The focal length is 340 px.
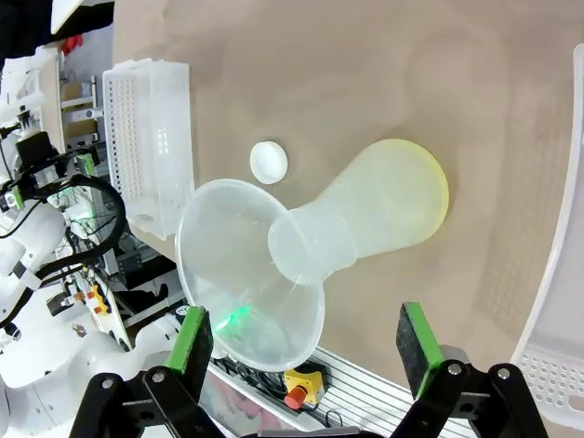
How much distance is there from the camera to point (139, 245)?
1.81m

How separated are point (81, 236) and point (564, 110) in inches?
73.89

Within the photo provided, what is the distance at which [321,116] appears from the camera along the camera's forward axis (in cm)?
35.9

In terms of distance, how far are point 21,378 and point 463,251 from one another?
4184 millimetres

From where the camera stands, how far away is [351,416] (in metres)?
0.68

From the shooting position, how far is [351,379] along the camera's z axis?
645 millimetres

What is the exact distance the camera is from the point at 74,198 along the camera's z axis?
65.29 inches

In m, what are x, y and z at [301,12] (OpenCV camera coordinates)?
(0.011, -0.233, 0.331)

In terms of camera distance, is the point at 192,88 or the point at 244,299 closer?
the point at 244,299

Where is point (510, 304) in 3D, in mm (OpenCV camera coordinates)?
(215, 84, 276)

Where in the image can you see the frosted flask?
[383, 213]

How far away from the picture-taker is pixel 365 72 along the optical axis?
0.31 meters

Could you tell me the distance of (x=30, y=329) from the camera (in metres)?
2.85

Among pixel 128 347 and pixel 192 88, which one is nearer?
pixel 192 88

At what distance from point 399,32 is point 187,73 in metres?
0.34

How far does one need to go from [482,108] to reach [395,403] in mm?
575

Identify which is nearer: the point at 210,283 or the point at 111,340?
the point at 210,283

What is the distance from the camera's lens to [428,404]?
0.07 metres
